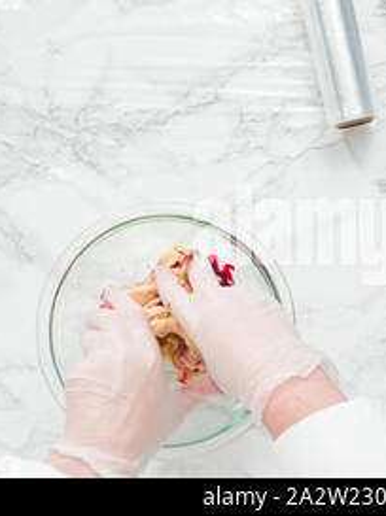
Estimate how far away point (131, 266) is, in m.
0.791
